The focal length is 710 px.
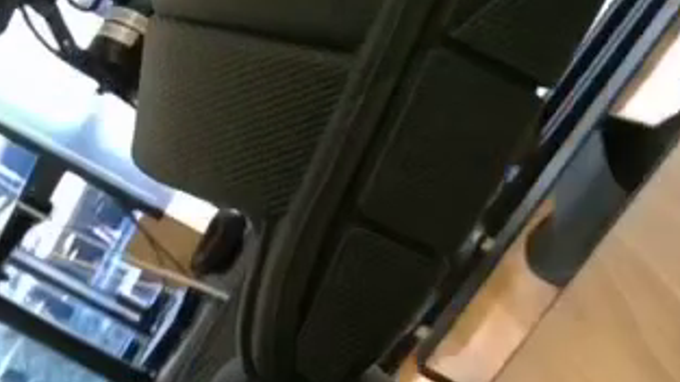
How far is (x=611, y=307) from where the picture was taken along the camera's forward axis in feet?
0.895

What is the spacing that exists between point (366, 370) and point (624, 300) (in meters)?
0.195

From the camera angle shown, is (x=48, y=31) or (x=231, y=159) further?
(x=48, y=31)

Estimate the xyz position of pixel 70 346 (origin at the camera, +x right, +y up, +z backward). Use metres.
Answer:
(-0.491, -0.282, -1.207)

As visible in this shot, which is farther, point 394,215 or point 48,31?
point 48,31

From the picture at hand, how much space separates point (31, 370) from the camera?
340.6 cm

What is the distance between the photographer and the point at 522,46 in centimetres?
9.6

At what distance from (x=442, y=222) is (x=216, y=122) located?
3.5cm

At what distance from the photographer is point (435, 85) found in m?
0.096

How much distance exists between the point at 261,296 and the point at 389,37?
39 millimetres

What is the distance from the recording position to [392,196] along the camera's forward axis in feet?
0.323

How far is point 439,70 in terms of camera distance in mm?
95

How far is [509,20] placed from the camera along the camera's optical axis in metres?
0.095

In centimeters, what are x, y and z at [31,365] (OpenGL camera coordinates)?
(-160.3, -90.4, -339.9)

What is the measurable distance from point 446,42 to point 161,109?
42 millimetres

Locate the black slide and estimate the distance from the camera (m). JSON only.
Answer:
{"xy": [335, 68], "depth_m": 0.097}

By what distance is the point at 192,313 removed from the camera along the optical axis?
1.198m

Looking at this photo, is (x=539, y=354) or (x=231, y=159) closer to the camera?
(x=231, y=159)
